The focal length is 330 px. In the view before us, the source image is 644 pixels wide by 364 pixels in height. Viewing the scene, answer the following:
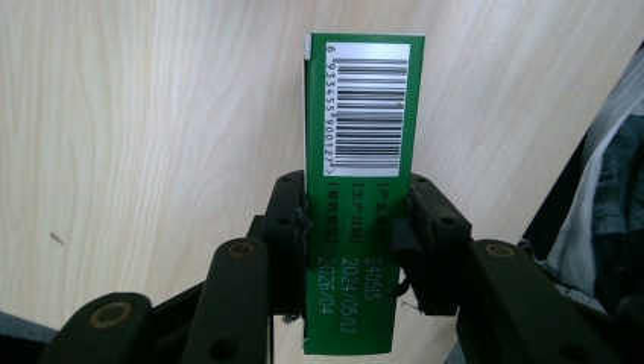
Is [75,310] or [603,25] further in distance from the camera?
[75,310]

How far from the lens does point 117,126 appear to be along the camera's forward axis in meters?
0.264

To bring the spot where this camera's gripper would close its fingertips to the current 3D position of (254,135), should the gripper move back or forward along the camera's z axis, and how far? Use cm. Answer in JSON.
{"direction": "forward", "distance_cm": 14.3}

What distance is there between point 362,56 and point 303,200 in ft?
0.136

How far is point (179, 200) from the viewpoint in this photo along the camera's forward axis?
0.280 m

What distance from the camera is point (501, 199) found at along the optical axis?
0.252 m

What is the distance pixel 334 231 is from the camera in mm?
94

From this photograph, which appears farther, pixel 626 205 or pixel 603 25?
pixel 626 205

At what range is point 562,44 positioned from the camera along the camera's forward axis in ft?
0.707

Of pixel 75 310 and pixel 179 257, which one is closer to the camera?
pixel 179 257

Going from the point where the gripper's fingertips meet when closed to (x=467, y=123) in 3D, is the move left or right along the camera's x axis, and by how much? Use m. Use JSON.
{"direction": "right", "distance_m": 0.095}

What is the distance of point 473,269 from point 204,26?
0.782 feet

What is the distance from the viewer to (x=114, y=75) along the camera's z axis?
251mm

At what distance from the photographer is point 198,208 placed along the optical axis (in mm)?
280

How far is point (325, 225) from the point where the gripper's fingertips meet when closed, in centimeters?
2.2

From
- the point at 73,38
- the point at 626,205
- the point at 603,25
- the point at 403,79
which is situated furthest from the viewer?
the point at 626,205

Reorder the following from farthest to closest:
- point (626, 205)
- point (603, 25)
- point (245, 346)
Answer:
point (626, 205) → point (603, 25) → point (245, 346)

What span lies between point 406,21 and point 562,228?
0.240m

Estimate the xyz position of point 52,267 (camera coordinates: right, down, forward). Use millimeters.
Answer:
(-259, 84, 315)

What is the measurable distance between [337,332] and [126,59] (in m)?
0.251

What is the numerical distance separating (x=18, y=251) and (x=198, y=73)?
25.6 centimetres

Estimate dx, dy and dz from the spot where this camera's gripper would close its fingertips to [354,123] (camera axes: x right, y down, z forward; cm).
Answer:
(-0.2, -2.2, -2.7)

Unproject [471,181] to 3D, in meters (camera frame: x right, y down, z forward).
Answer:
(0.115, 0.000, 0.250)

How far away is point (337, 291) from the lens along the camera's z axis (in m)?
0.099

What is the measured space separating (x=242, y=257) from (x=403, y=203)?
0.047m

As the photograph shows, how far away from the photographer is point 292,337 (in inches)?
12.30

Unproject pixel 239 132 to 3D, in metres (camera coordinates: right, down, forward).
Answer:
(-0.063, -0.038, 0.256)
